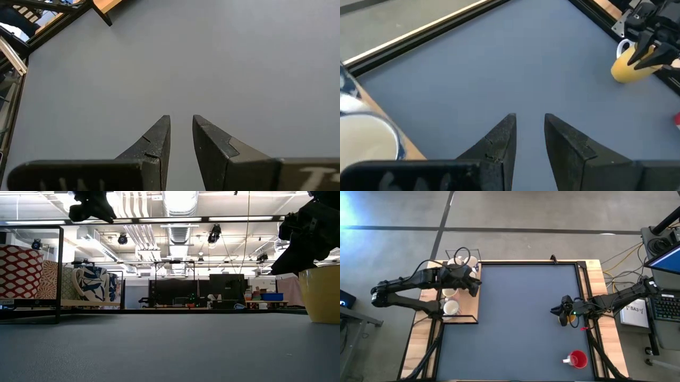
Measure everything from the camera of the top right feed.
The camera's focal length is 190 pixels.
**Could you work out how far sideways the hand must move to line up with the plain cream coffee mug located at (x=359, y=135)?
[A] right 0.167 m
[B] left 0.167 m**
[B]

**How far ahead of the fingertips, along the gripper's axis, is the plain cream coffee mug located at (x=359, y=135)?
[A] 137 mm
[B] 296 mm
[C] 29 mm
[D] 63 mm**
[D]

